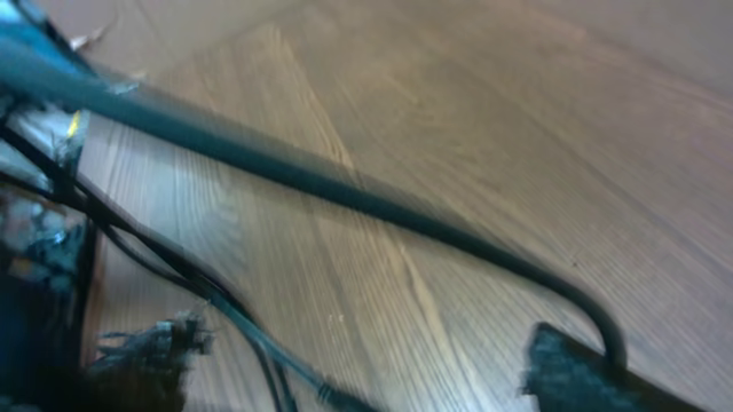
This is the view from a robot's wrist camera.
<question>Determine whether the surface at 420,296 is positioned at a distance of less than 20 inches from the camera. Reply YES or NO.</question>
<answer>YES.</answer>
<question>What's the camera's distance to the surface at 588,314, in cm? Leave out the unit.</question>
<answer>29.6</answer>
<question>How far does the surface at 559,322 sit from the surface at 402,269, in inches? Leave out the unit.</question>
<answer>5.5</answer>
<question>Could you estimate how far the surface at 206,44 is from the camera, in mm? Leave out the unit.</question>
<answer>819</answer>
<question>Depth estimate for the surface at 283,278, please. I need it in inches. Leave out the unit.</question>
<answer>15.4</answer>
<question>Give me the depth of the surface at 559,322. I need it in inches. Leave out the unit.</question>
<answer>11.7</answer>
